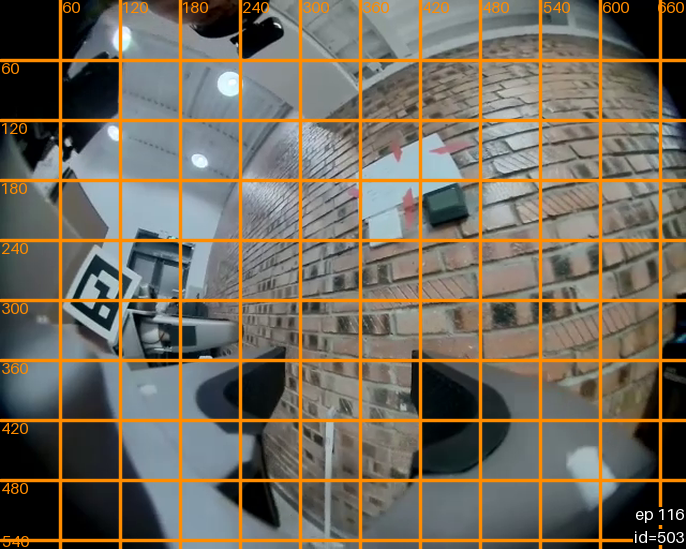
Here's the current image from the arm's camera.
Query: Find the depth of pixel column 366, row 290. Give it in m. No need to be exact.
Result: I'd estimate 0.41 metres.
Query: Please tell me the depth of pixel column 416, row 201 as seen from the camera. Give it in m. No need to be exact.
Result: Somewhere near 0.36 metres.
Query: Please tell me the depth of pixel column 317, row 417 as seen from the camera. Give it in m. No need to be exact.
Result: About 0.42 metres.
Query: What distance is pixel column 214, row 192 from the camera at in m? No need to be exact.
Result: Around 4.21 metres.
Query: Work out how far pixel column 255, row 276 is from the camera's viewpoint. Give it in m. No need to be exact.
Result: Pixel column 255, row 276 sits about 0.93 metres away.
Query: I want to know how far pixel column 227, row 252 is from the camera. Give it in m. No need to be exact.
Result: I'd estimate 1.79 metres.
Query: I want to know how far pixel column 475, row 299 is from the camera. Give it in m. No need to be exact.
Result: I'd say 0.25 metres.
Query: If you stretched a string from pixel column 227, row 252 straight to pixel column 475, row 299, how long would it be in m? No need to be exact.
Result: About 2.33 metres.
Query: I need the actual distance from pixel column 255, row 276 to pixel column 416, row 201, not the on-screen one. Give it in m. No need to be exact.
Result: Somewhere around 0.95 metres.
